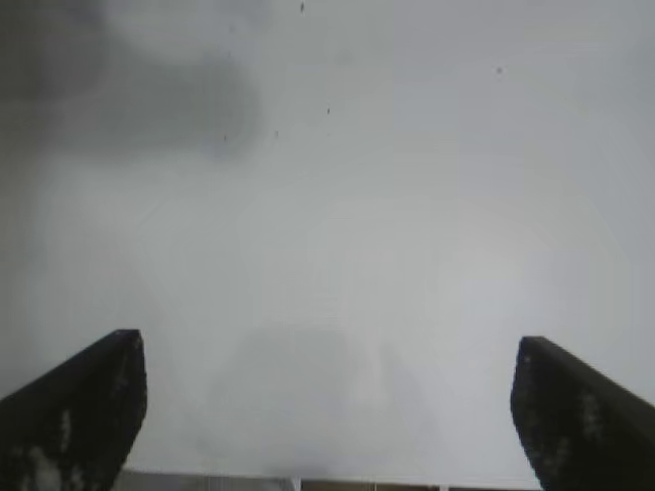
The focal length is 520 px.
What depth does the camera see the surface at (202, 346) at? 0.352 m.
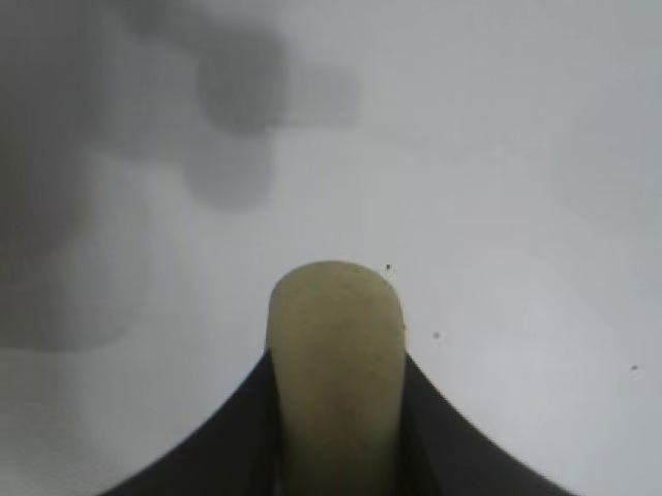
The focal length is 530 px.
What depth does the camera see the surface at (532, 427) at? 0.277 m.
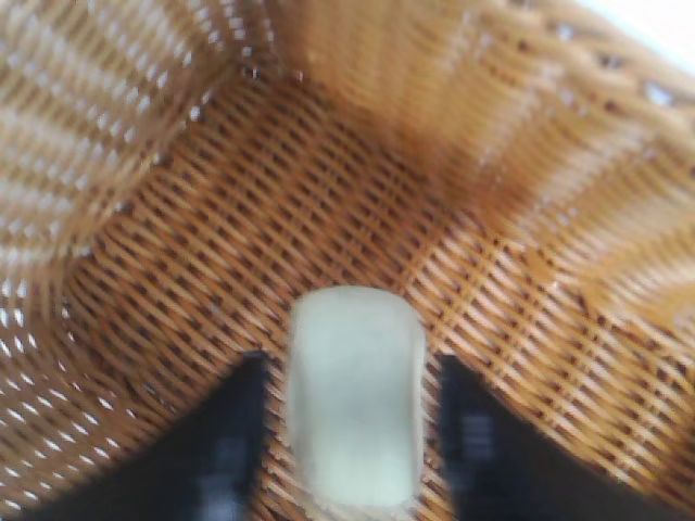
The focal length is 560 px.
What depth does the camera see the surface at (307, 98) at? 0.212 m.
